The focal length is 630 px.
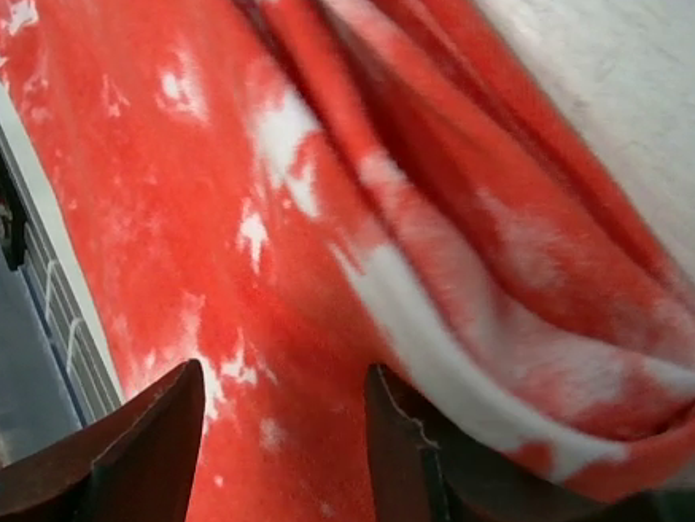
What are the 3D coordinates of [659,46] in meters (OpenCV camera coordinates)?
(0.045, -0.031, 0.095)

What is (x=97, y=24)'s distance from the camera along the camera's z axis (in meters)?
0.20

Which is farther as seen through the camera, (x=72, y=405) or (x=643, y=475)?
(x=72, y=405)

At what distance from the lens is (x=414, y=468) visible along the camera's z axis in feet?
0.29

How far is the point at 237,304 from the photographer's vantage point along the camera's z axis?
0.549 ft

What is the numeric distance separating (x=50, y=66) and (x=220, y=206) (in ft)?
0.47

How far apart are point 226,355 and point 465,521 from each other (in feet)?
0.39

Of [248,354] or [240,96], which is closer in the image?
[240,96]

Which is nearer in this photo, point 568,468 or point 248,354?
point 568,468

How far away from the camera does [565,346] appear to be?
3.98 inches

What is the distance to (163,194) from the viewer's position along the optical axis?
0.20 m

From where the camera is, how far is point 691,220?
94 mm

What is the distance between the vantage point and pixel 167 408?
112mm

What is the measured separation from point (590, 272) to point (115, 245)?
16.9cm

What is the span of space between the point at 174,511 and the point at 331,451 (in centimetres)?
4.6

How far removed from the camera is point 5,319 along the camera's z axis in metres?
0.58

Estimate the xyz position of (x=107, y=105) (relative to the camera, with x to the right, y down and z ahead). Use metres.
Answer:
(-0.086, -0.055, 0.218)

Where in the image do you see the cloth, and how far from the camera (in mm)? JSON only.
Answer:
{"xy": [199, 174], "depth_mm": 173}
